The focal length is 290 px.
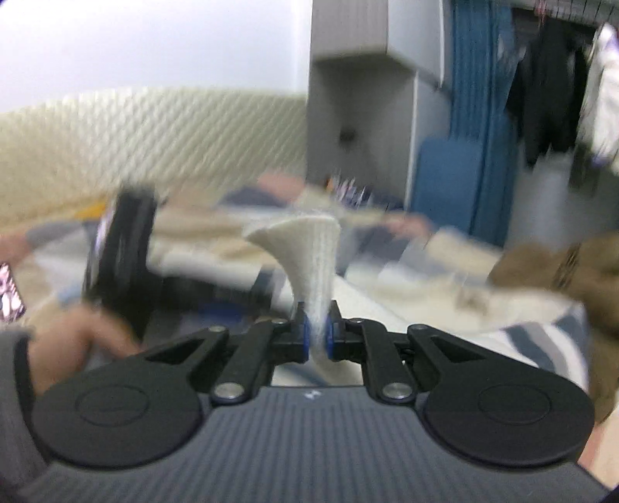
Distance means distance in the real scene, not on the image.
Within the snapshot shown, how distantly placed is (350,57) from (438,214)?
1016mm

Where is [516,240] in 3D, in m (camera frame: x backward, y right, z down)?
(-2.017, 1.723, 0.007)

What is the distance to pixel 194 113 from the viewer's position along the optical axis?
101.4 centimetres

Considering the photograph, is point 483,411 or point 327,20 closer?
point 483,411

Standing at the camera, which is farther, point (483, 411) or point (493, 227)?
point (493, 227)

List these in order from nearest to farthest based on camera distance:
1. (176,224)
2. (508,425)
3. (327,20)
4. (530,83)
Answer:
1. (508,425)
2. (176,224)
3. (530,83)
4. (327,20)

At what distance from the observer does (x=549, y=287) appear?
42.2 cm

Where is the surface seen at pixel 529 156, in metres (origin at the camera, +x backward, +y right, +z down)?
(-1.111, 1.083, -0.422)

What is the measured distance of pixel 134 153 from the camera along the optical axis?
2.912 feet

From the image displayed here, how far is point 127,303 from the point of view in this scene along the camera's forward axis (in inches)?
6.45

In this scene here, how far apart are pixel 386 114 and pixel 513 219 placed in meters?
1.432

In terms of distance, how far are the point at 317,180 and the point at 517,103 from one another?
1.471 meters

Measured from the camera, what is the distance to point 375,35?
1.146 metres

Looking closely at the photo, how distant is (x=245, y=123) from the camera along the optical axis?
1208 millimetres

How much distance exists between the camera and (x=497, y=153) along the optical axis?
6.133 ft

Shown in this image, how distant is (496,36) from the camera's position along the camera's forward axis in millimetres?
1532

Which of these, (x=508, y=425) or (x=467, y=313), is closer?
(x=508, y=425)

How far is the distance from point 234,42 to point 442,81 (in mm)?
1466

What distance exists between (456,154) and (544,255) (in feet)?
3.186

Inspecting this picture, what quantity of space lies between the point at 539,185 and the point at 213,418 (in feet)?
8.434

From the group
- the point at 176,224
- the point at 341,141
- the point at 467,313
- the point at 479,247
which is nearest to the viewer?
the point at 467,313

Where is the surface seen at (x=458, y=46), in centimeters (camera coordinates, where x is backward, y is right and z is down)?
(-179.9, 121.6, -164.1)

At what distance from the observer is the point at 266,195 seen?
1017 millimetres
